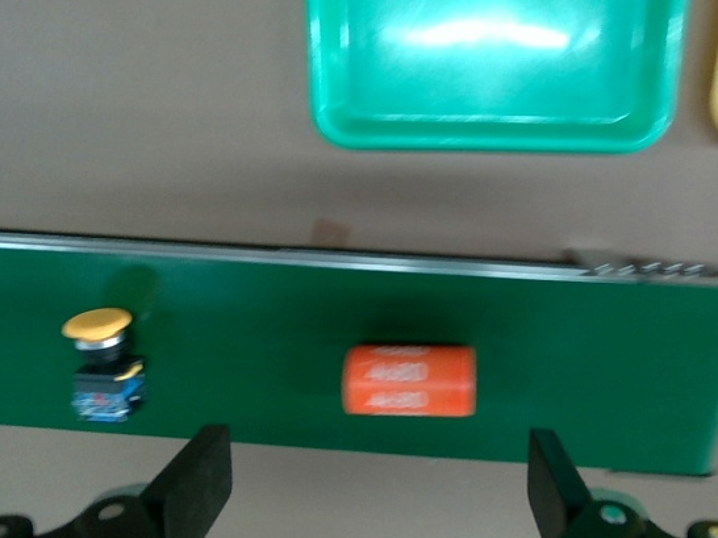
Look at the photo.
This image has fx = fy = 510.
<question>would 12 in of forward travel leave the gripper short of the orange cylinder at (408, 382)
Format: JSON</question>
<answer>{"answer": false}</answer>
